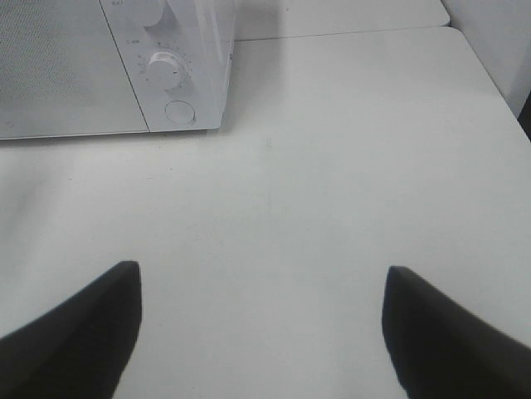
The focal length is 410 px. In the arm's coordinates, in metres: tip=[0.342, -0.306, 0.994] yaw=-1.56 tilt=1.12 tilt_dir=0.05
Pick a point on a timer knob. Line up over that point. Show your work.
Timer knob: at (167, 68)
Going straight down, the gripper lands: below the picture
Error right in the picture ≈ -0.106 m
Error up in the picture ≈ 0.326 m
Picture right, in the arm's axes = (cos(yaw), sin(yaw)) = (cos(-1.56), sin(-1.56)) = (0.011, -1.000)
Picture up, in the arm's axes = (-sin(yaw), cos(yaw)) = (1.000, 0.011)
Move = error right × picture right + error up × picture up = -0.106 × (0.011, -1.000) + 0.326 × (1.000, 0.011) = (0.325, 0.110) m
Goal = tip + move = (0.342, -0.306) + (0.325, 0.110) = (0.667, -0.196) m
Length of the move = √(0.325² + 0.110²) = 0.343 m
Lined up to begin with (within 0.02 m)? 0.343 ≥ 0.02, so no
